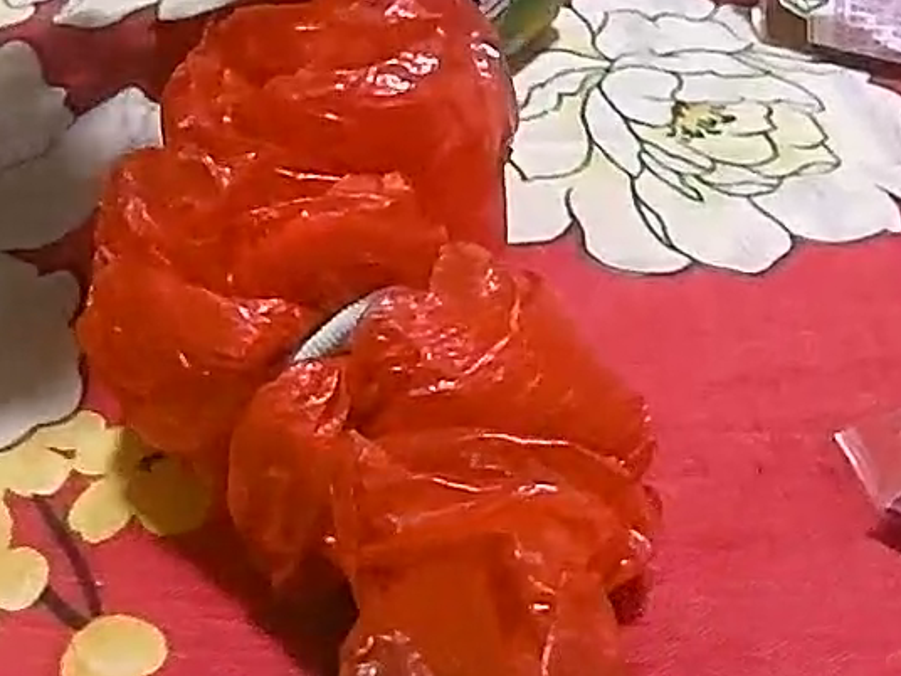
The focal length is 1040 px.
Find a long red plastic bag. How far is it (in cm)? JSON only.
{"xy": [453, 466], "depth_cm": 10.9}
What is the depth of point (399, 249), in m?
0.120
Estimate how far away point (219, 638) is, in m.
0.135
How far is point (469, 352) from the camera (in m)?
0.114
